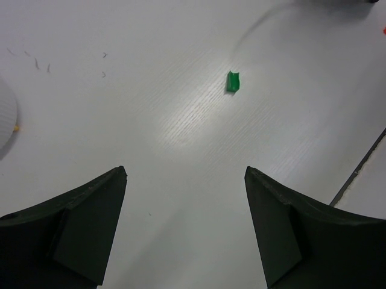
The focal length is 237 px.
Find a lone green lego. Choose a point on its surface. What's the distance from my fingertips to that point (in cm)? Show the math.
Where the fingertips would meet: at (184, 174), depth ≈ 14.9 cm
Lone green lego: at (233, 81), depth ≈ 37.4 cm
Forward = object depth - fingertip depth = 37.4 - 14.9 = 22.5 cm
Right of the fingertips ≈ 6.7 cm
Down from the fingertips ≈ -11.9 cm
Distance = √(forward² + right² + down²) = √(22.5² + 6.7² + (-11.9)²) = 26.3 cm
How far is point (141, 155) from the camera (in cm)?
35.0
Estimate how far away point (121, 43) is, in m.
0.36
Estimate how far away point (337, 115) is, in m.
0.41
